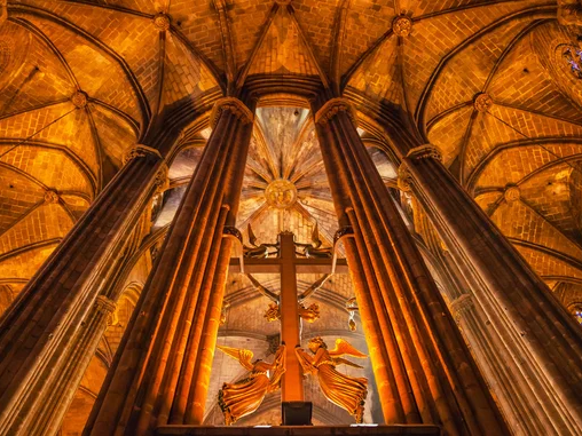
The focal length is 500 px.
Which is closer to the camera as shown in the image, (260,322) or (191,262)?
(191,262)

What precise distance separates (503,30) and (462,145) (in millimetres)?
2873

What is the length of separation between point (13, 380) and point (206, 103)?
821 cm

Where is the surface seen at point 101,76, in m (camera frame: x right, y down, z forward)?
(-4.64, -3.47, 11.99)

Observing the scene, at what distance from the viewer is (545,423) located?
598 cm

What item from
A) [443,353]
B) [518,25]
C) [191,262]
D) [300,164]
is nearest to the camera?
[443,353]

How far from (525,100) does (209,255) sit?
9530 millimetres

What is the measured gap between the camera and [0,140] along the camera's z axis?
11831 mm

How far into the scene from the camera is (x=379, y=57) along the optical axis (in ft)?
40.0

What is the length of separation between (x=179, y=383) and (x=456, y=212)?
5.35m

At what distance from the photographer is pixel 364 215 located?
25.8ft

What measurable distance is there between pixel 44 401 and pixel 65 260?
2.59 m

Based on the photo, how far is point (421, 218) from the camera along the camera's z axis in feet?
40.6

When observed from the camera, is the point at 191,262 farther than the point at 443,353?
Yes

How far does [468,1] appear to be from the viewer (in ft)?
37.1

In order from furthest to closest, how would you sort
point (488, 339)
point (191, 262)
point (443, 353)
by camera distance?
point (488, 339), point (191, 262), point (443, 353)

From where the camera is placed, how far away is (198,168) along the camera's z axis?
8.61 meters

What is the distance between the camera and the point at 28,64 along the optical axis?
38.1 ft

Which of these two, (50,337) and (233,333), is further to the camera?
(233,333)

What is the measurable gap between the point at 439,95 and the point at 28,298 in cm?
1022

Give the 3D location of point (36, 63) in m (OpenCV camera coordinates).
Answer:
(-6.07, -3.68, 11.64)

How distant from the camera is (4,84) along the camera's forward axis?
11.4m

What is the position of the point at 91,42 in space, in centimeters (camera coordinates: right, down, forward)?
(-465, -408, 1141)
